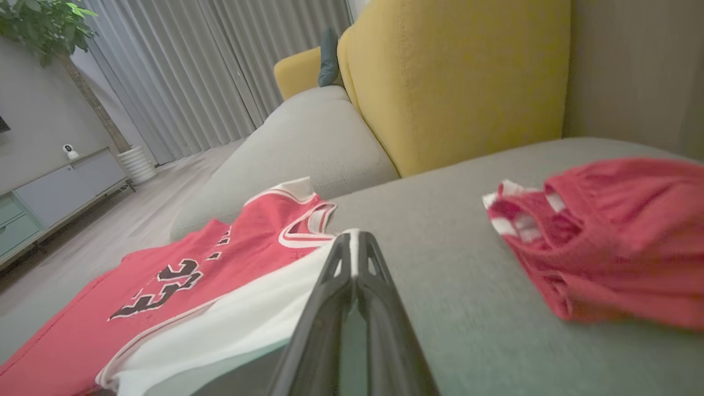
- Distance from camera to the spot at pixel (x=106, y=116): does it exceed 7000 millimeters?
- no
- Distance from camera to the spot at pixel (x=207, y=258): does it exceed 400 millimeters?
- no
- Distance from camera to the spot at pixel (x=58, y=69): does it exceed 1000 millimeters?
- yes
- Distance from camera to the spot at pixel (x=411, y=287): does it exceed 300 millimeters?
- no
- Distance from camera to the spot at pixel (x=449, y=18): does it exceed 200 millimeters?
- yes
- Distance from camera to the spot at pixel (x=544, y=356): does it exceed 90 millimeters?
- yes
